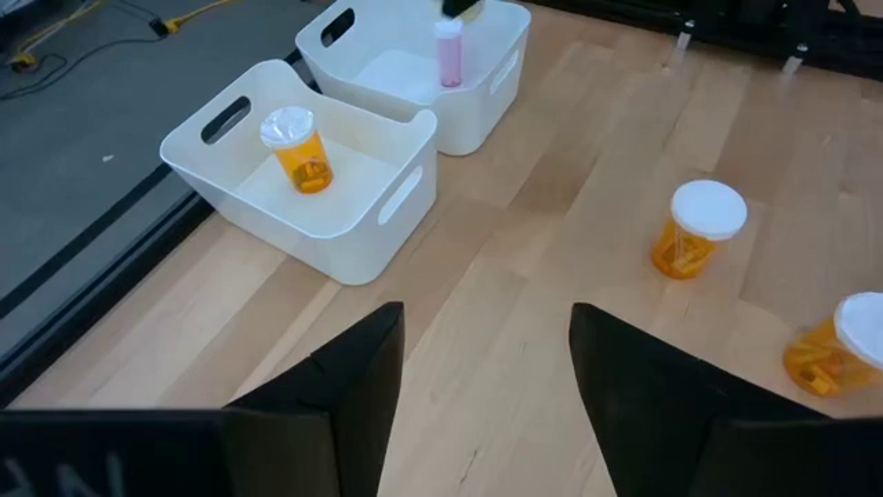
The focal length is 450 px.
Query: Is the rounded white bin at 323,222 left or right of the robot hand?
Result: Left
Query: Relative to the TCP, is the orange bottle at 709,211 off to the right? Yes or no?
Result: Yes
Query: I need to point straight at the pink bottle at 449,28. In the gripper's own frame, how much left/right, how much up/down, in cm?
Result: Left by 0.8 cm, up by 11.3 cm
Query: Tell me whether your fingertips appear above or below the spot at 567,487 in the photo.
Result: Above
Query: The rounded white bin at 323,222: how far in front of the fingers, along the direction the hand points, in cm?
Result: ~28.4 cm
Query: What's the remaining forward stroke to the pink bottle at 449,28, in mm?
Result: ~390 mm
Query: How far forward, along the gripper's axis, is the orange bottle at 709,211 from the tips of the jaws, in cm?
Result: ~18.8 cm
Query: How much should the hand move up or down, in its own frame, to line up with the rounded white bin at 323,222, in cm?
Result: Down by 5.5 cm
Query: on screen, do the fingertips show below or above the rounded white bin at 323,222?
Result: Below
